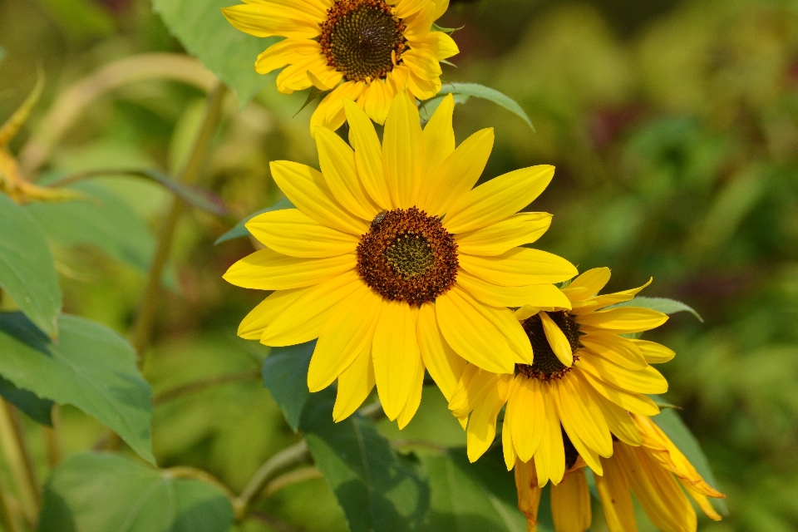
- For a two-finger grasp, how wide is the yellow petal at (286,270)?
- about 0.010 metres
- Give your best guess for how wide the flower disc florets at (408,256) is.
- about 0.032 metres
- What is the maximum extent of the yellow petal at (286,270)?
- about 0.039 metres
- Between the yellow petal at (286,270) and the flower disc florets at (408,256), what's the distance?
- about 0.040 metres
